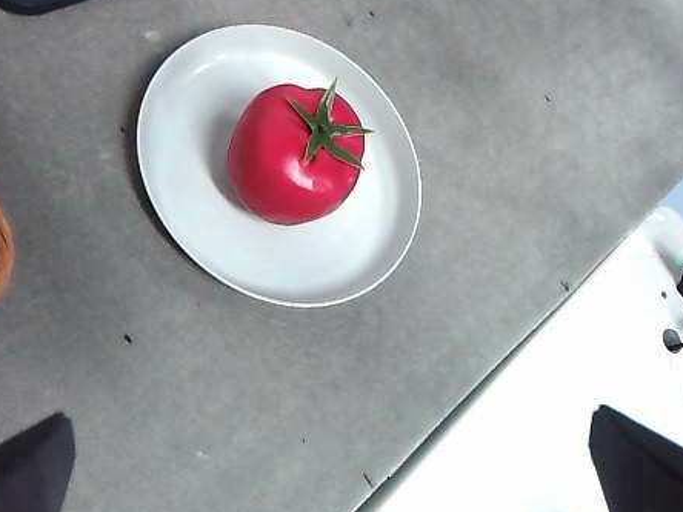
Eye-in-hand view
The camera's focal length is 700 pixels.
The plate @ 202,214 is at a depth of 16.1 inches.
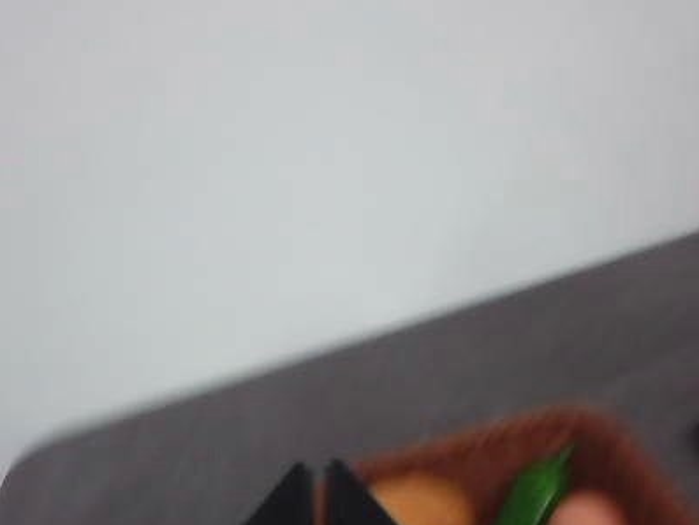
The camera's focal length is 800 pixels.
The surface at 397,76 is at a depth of 28.1 inches.
